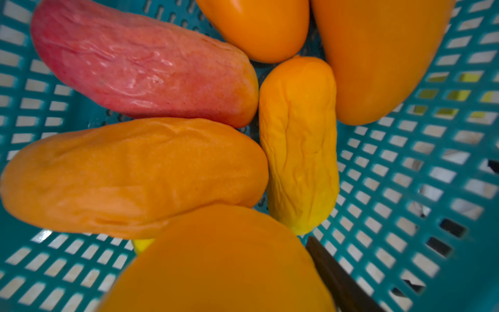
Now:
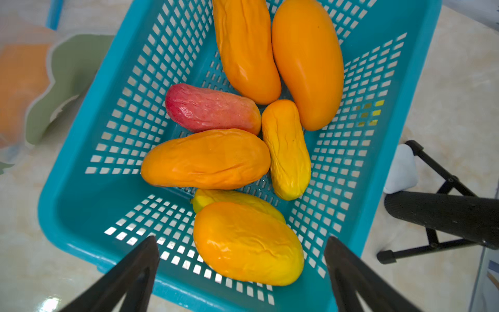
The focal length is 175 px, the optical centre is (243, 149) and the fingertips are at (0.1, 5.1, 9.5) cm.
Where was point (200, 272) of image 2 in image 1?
out of view
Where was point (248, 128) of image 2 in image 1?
[232, 113]
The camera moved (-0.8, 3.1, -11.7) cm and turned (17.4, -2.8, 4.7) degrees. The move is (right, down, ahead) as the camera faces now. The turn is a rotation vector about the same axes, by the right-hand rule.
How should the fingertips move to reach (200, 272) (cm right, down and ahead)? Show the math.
Same point in image 1: out of view, so can't triangulate
Estimated depth ≈ 15.5 cm
Right of the camera ≈ -3.8 cm
Down from the camera ≈ 10.2 cm
Offset = (right, down, depth) − fingertips = (-3.8, 10.2, 15.5) − (0.1, 5.1, 9.5) = (-3.9, 5.1, 6.0) cm
Between the fingers? no
